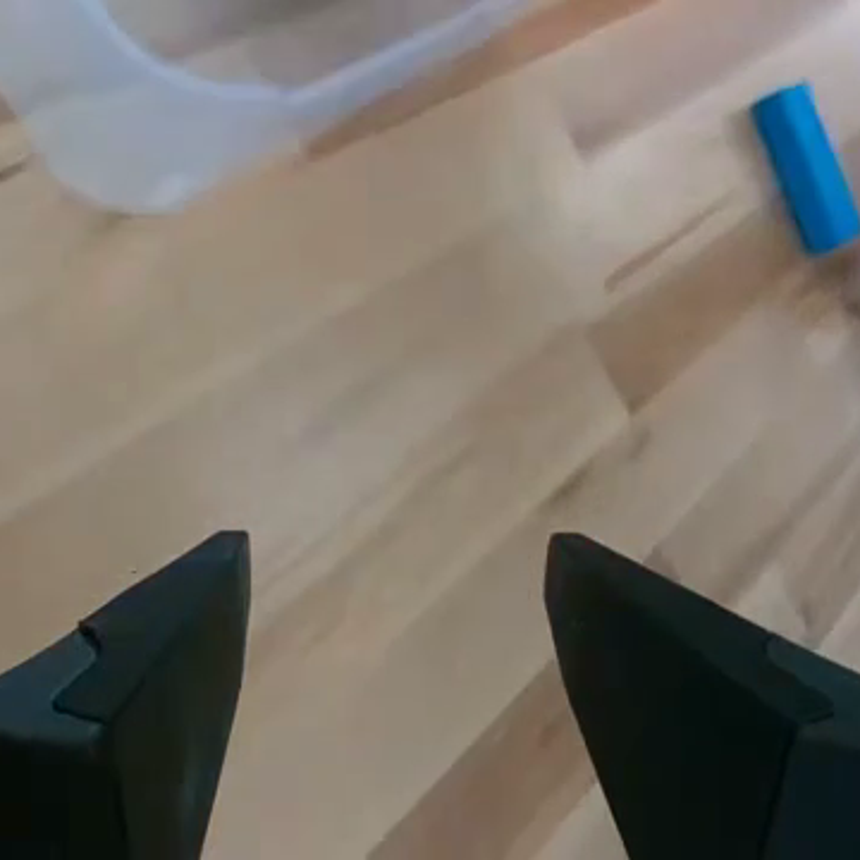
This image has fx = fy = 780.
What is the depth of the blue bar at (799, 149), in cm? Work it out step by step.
True span ≈ 7.3 cm
Endpoints: (778, 94), (838, 247)
Apparent span = √((838 - 778)² + (247 - 94)²) = 164 px
Depth = focal length × true span / apparent span = 780 × 7.3 / 164 = 34.7 cm
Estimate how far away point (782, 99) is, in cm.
33.8
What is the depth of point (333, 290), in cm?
23.6
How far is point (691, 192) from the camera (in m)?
0.320
